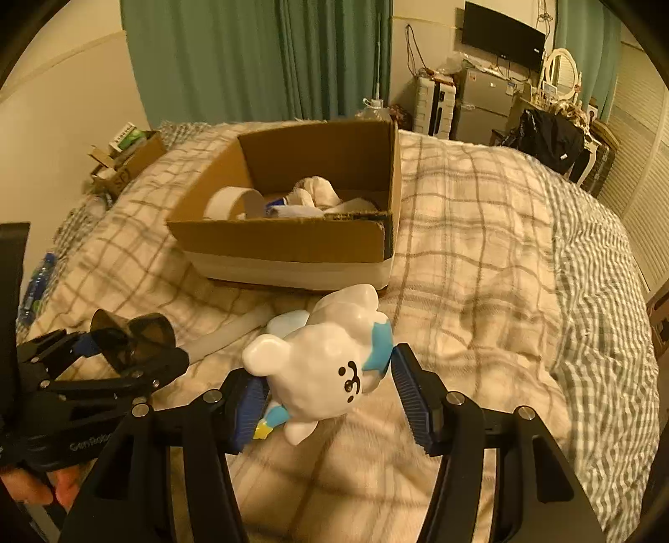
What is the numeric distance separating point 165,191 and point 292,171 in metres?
0.234

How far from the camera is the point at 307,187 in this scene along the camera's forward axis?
0.312 m

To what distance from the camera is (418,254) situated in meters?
0.275

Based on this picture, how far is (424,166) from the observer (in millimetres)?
359

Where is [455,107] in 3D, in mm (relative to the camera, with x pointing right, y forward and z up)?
(894, 1437, 1283)

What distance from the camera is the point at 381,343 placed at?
0.100 m

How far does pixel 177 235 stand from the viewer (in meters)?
0.222

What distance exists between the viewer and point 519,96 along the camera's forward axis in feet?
4.150

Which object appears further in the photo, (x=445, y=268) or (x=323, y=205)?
(x=323, y=205)

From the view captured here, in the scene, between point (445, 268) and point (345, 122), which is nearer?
point (445, 268)

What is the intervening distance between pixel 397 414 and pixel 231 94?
1.763 metres

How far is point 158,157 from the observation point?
53.7 centimetres

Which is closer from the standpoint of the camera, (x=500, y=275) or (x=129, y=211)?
(x=500, y=275)

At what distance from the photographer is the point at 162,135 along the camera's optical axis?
0.603m

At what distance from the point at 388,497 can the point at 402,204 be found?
12.67 inches

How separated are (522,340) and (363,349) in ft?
0.736

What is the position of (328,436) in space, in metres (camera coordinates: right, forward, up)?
(-0.004, 0.135, -0.094)

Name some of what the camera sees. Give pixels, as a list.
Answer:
- oval mirror (562, 69)
- wall-mounted screen (504, 40)
- dark garment (543, 139)
